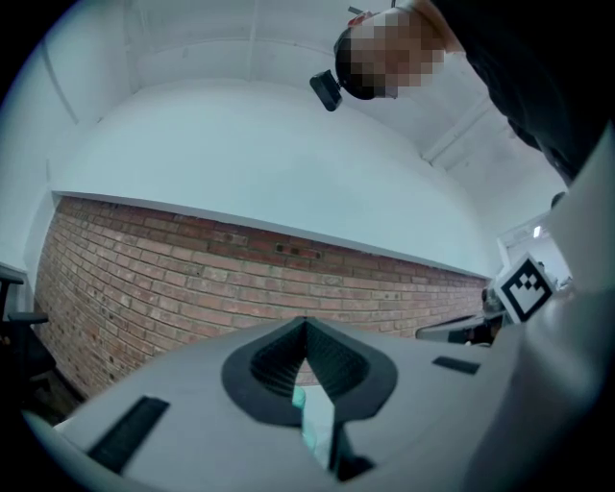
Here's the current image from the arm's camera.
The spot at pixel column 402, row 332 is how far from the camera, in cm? ~71.5 centimeters.
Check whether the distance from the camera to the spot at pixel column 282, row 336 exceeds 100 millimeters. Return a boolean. False
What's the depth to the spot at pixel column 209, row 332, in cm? ~47.7 centimeters.
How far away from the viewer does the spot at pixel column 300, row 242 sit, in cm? ~70.3 centimeters.
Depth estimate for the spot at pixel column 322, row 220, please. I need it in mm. ~609 millimeters.
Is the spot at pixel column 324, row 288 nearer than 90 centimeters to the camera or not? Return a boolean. True
